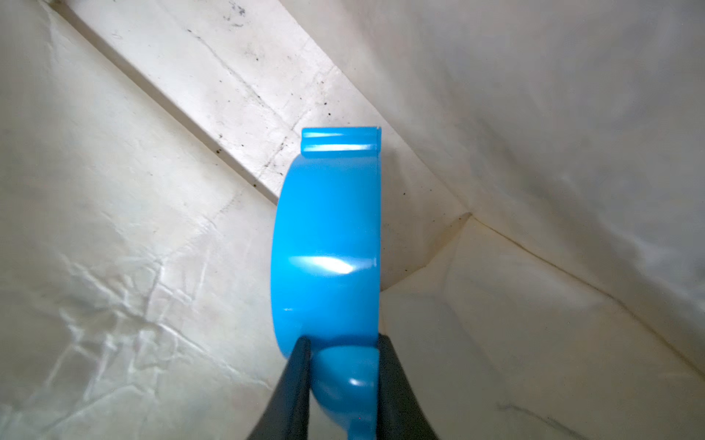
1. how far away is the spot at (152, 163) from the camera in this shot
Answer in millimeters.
110
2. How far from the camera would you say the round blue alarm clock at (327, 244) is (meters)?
0.085
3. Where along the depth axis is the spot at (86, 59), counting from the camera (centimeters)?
10.9
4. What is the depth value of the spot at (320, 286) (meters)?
0.083
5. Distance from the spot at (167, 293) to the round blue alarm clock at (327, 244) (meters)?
0.071
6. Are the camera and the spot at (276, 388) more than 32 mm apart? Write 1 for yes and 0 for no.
1
